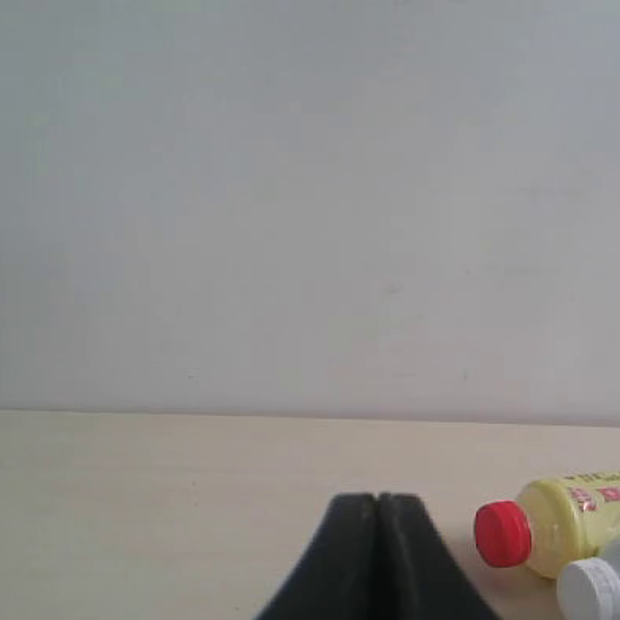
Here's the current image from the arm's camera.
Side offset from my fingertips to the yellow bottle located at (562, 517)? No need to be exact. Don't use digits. right by twelve centimetres
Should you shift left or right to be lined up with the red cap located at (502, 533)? right
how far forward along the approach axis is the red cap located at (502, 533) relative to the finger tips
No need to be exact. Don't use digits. thirty-two centimetres
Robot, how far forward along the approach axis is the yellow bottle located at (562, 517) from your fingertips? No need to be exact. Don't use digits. thirty-two centimetres
